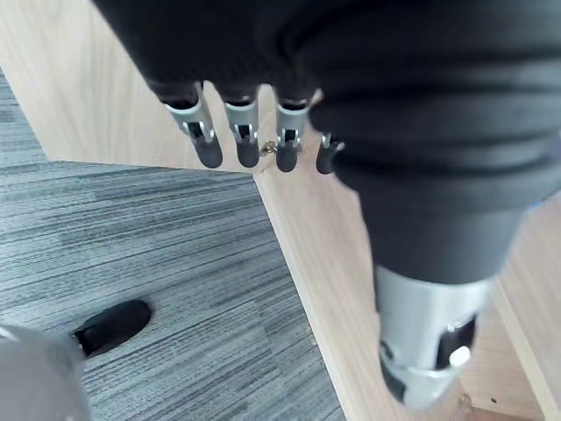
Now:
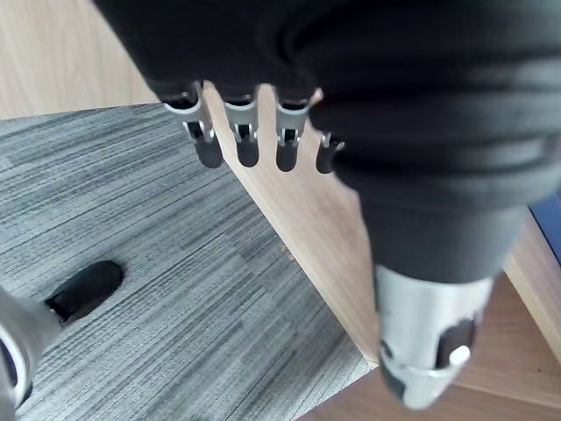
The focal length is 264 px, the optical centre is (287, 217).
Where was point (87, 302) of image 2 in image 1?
[112, 342]
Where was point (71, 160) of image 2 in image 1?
[145, 204]
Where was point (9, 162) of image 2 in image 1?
[94, 197]
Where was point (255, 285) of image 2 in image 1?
[270, 364]
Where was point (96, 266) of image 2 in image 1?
[129, 305]
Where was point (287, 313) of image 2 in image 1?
[296, 406]
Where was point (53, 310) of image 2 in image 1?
[80, 346]
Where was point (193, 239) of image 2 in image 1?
[224, 299]
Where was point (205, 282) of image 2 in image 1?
[222, 349]
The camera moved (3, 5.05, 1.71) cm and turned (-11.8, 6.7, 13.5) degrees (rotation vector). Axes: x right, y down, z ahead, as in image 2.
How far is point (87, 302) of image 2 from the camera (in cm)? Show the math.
In image 1: (112, 342)
Lens distortion: small
With the camera's turn undone = (112, 342) rotated by (11.8, -6.7, -13.5) degrees = (111, 327)
Shift in y = 327 - 302 = 25 px
Pixels from centre = 327 - 217 = 110 px
Depth = (focal length * move down - pixels from centre * move ahead) / shift = (264 * 5.05 - 110 * 1.71) / 25 = (1333.2 - 188.1) / 25 = 1145.1 / 25 = 45.8 cm
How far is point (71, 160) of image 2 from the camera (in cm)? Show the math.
In image 1: (145, 204)
Lens distortion: small
With the camera's turn undone = (145, 204) rotated by (11.8, -6.7, -13.5) degrees = (93, 187)
Shift in y = 187 - 160 = 27 px
Pixels from centre = 187 - 217 = -30 px
Depth = (focal length * move down - pixels from centre * move ahead) / shift = (264 * 5.05 - (-30) * 1.71) / 27 = (1333.2 - (-51.3)) / 27 = 1384.5 / 27 = 51.3 cm
